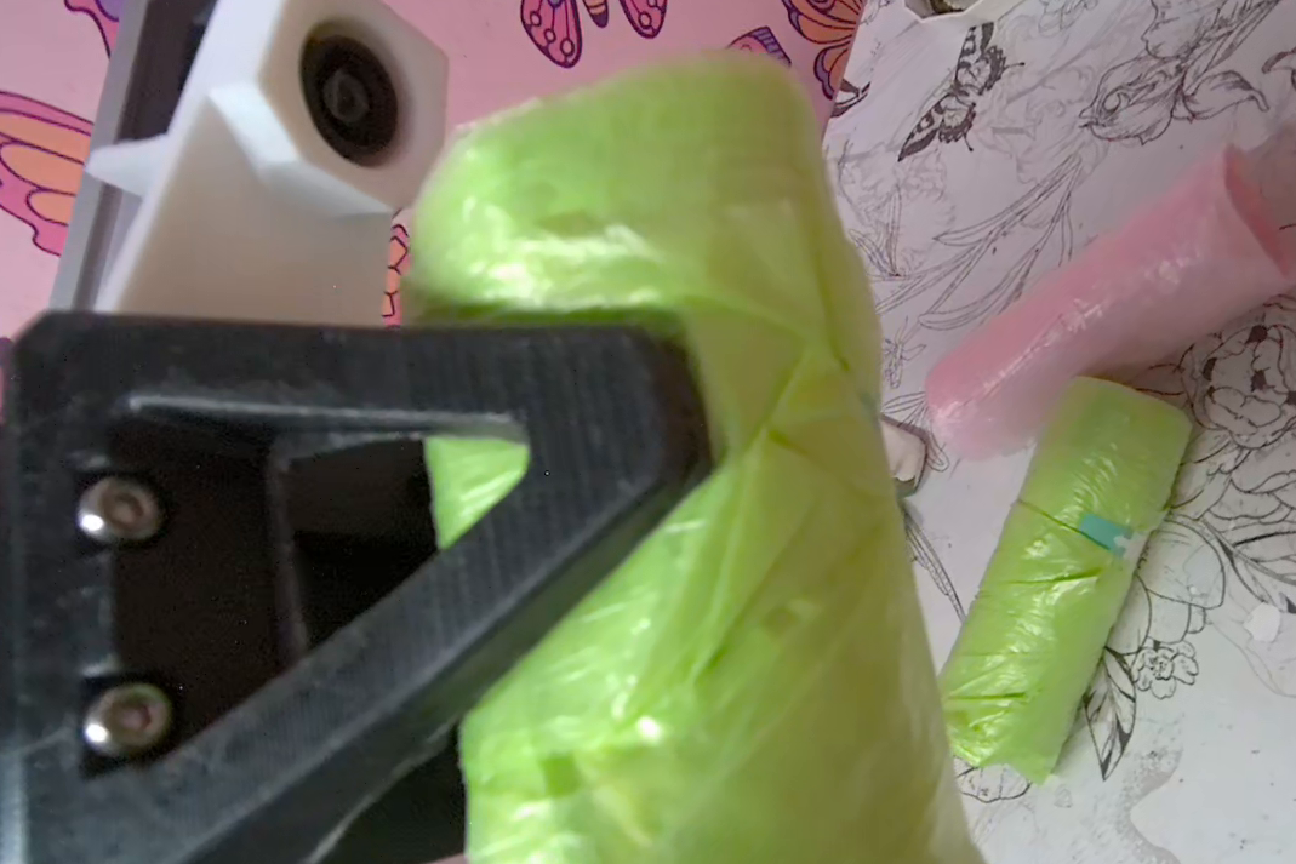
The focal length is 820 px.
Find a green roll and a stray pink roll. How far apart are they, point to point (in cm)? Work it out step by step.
Green roll: pixel (1089, 510), depth ~ 29.2 cm
Stray pink roll: pixel (1194, 262), depth ~ 28.2 cm
Difference in the image plane ~ 8.6 cm
Depth difference = 29.2 - 28.2 = 1.0 cm
Straight-line distance = sqrt(difference in the image plane**2 + depth difference**2) = sqrt(8.6**2 + 1.0**2) = 8.7 cm
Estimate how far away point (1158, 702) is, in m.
0.301
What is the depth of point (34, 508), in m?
0.087
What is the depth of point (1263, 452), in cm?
29.0
